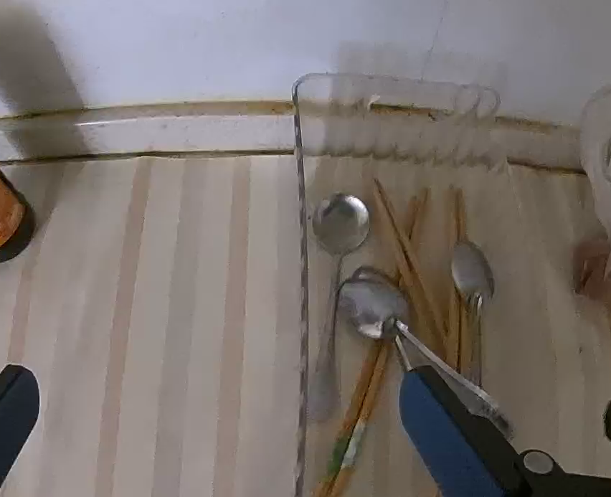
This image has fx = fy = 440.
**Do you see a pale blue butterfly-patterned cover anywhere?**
No

**Point to the cloth, then give the depth in centimetres.**
column 106, row 292, 27.8 centimetres

**Locate the tray with one point.**
column 300, row 297

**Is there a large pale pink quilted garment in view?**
No

